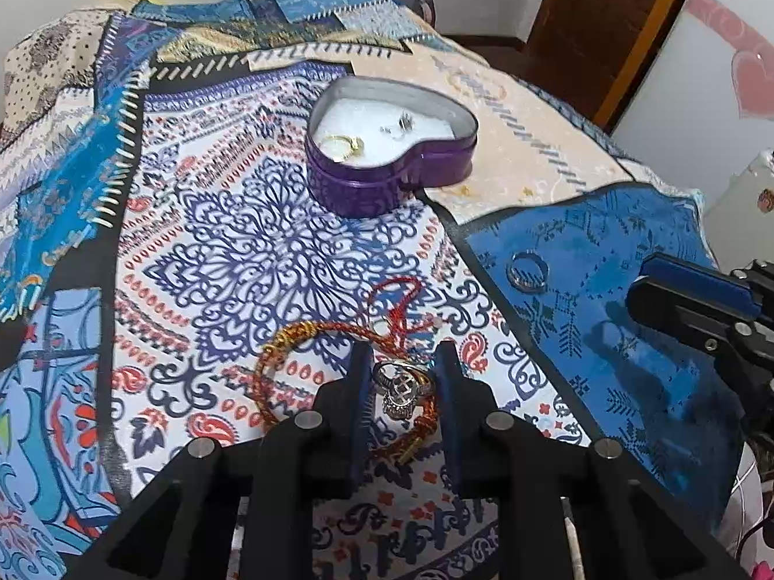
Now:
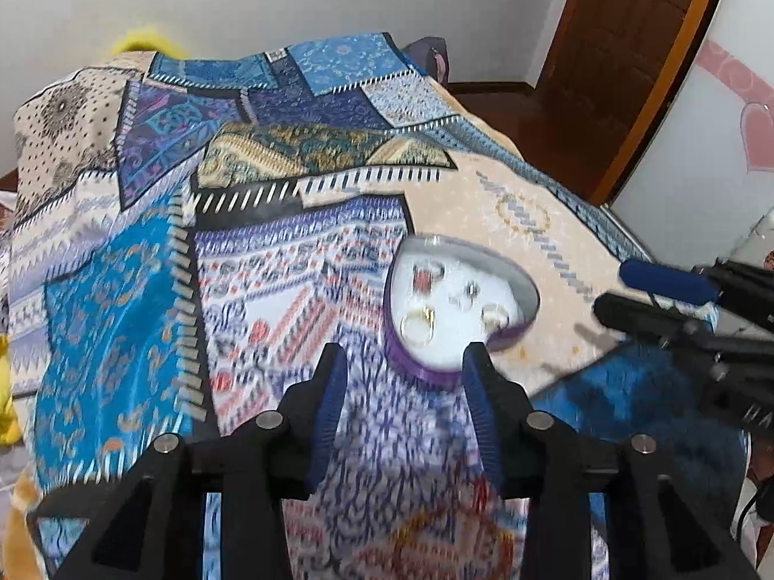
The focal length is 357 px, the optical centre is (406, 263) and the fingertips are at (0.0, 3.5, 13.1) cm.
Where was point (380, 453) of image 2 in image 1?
[277, 264]
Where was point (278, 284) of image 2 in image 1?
[214, 128]
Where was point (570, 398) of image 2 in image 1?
[518, 229]
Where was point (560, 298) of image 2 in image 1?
[512, 148]
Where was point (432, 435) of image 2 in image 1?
[346, 257]
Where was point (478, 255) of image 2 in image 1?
[417, 95]
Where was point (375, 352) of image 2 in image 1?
[297, 181]
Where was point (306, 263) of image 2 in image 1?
[243, 108]
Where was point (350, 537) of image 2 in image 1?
[219, 349]
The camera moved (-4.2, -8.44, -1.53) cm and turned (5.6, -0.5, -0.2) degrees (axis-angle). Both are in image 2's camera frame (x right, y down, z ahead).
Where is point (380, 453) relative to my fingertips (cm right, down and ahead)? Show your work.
Same point in image 1: (277, 264)
Lens distortion: too large to triangulate
Estimated depth ≈ 17.0 cm
Right of the camera ≈ -1.4 cm
Down from the camera ≈ 10.1 cm
Offset = (right, down, depth) - fingertips = (-1.4, 10.1, 17.0) - (0.0, 3.5, 13.1) = (-1.4, 6.6, 3.9) cm
Between the fingers? no
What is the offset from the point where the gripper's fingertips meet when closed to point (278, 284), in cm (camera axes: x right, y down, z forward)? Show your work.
Same point in image 1: (214, 128)
Lens distortion: too large to triangulate
Estimated depth ≈ 22.4 cm
Right of the camera ≈ -8.4 cm
Down from the camera ≈ 1.4 cm
Offset = (right, down, depth) - fingertips = (-8.4, 1.4, 22.4) - (0.0, 3.5, 13.1) = (-8.4, -2.1, 9.3) cm
Between the fingers? no
